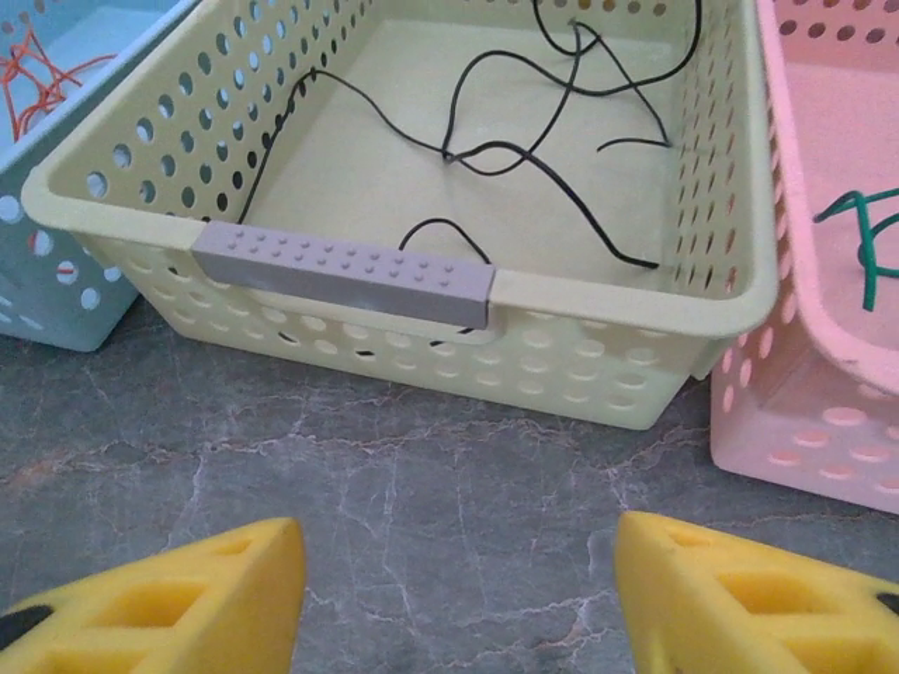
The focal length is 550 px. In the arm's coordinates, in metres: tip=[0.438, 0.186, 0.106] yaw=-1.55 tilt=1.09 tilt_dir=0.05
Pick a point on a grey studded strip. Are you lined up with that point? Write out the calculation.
Grey studded strip: pixel (351, 273)
Where the gripper would land if lowered straight down: (472, 623)
Error right in the image ≈ -0.026 m
Error up in the image ≈ 0.064 m
Image right, in the arm's axes = (cos(yaw), sin(yaw)) = (cos(-1.55), sin(-1.55)) = (0.021, -1.000)
Image up, in the arm's axes = (-sin(yaw), cos(yaw)) = (1.000, 0.021)
Move = error right * image right + error up * image up = -0.026 * (0.021, -1.000) + 0.064 * (1.000, 0.021) = (0.063, 0.027) m
Goal = tip + move = (0.438, 0.186) + (0.063, 0.027) = (0.501, 0.213) m
Distance to move = sqrt(0.063^2 + 0.027^2) = 0.069 m
Lined up (within 0.02 m)? 0.069 >= 0.02, so no
